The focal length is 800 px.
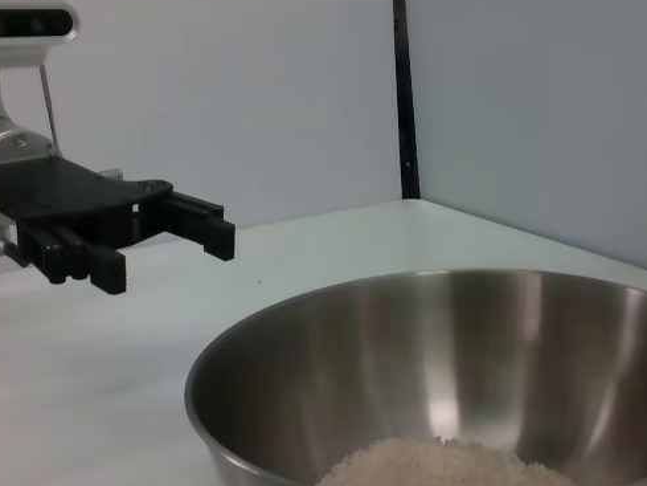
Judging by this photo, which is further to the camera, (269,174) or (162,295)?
(269,174)

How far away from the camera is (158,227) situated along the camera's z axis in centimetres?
44.3

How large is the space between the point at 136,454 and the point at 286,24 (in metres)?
0.576

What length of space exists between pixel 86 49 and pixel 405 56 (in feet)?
1.211

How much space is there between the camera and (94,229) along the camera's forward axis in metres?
0.412

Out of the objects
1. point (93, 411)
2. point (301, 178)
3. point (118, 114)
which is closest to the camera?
point (93, 411)

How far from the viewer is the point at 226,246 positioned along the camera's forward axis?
0.438 m

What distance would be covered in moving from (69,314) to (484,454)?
0.424 metres

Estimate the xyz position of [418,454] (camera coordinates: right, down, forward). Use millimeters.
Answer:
(47, 104, 396)

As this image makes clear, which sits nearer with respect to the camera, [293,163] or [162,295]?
[162,295]

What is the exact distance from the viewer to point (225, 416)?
1.138 ft

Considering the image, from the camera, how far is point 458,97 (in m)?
0.884

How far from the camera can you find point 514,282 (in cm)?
40.6

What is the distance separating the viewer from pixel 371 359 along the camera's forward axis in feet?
1.358

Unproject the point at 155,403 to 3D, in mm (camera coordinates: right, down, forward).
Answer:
(-107, 102, 513)

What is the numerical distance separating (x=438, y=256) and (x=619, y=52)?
0.789 feet

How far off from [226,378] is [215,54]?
582mm

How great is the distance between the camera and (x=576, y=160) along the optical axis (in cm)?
72.8

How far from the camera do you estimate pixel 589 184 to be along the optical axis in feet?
2.361

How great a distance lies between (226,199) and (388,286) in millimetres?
527

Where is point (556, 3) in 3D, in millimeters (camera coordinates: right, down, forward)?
(207, -213, 712)

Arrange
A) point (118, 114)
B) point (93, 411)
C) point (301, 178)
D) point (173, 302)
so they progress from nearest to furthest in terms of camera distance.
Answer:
1. point (93, 411)
2. point (173, 302)
3. point (118, 114)
4. point (301, 178)

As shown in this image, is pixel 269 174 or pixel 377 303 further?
pixel 269 174
